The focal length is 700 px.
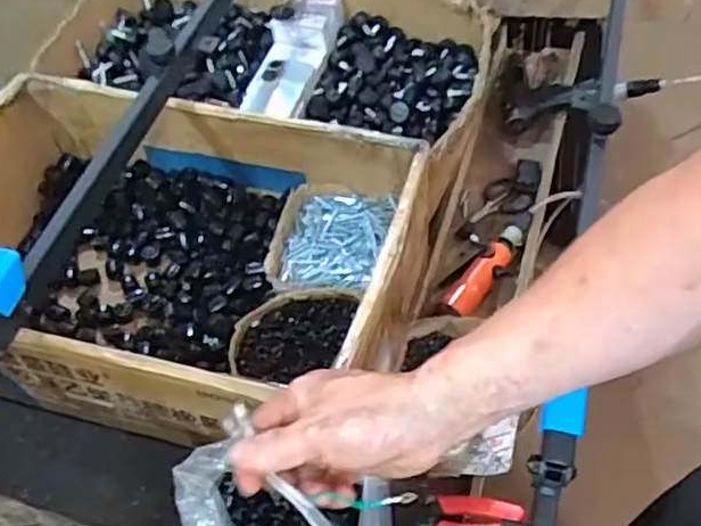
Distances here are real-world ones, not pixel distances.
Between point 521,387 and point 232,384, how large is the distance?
10.81 inches

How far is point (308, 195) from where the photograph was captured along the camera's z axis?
0.88m

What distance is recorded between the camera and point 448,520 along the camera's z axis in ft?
2.27

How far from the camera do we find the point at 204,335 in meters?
0.81

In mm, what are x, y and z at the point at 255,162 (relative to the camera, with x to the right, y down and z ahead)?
(-117, -123, 898)

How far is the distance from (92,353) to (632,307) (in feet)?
1.52

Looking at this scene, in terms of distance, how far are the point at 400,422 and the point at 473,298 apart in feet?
1.51

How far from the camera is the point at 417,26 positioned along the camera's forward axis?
3.549 ft

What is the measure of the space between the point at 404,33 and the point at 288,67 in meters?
0.19

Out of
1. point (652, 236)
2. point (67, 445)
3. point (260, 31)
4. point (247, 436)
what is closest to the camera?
point (652, 236)

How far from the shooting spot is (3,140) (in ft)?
2.93

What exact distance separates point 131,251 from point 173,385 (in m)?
0.35

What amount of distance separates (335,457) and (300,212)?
1.541 ft

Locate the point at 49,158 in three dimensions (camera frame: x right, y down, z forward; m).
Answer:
(-0.397, -0.135, 0.973)

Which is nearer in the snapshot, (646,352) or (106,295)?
(646,352)

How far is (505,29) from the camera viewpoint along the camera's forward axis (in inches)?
45.40

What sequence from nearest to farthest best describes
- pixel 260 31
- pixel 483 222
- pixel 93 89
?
1. pixel 93 89
2. pixel 483 222
3. pixel 260 31

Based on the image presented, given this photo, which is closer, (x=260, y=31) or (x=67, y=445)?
(x=67, y=445)

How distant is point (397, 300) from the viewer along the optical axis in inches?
27.77

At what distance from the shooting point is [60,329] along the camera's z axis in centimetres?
86.1

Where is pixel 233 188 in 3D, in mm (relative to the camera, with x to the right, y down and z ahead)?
(-151, -95, 940)

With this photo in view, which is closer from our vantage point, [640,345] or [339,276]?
[640,345]

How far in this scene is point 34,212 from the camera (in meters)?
0.96
